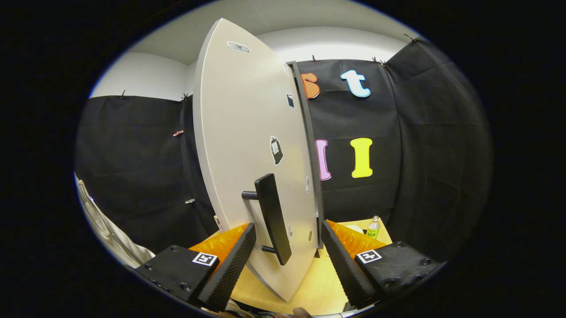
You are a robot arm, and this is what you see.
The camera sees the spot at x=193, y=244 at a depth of 0.840 meters.
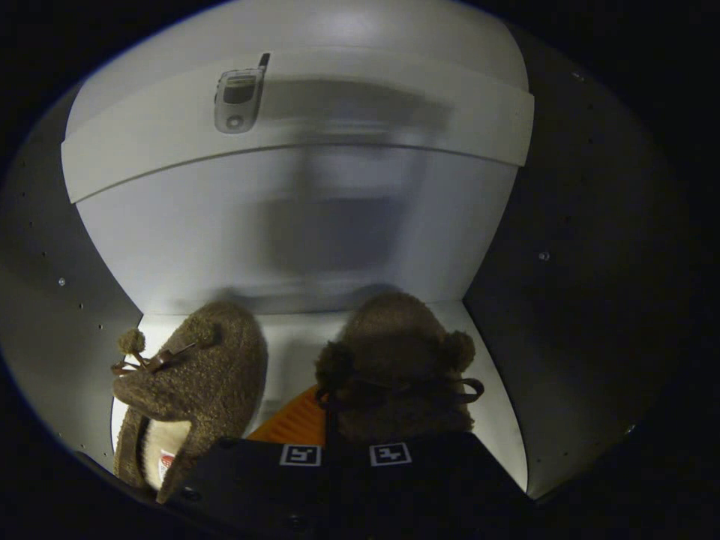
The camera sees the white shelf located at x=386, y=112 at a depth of 0.100 meters.
